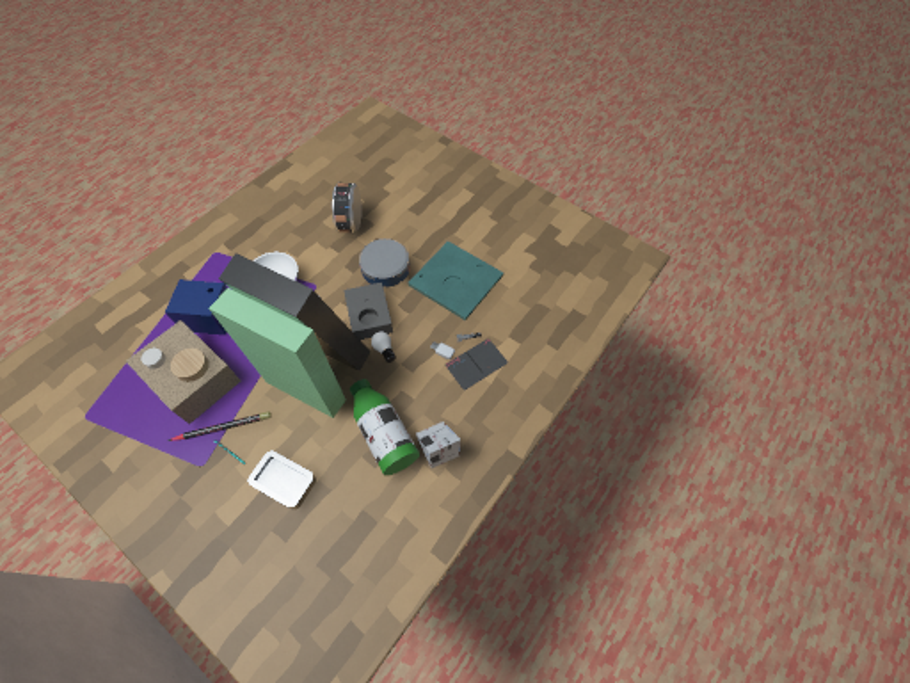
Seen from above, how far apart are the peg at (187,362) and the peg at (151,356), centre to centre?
6 centimeters
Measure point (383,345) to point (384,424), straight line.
14 centimeters
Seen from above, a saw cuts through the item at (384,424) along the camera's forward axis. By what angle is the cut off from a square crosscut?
59°
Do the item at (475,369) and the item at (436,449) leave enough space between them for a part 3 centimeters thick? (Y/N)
Y
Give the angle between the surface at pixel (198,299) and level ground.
1°
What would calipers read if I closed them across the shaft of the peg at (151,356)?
3 centimeters
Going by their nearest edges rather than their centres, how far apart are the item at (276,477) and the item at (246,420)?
5 centimeters
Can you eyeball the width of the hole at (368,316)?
3 centimeters
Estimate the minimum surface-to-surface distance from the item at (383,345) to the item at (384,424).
5 centimeters
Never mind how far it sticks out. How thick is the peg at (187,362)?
5 centimeters
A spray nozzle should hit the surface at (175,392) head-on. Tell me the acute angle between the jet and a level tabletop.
89°
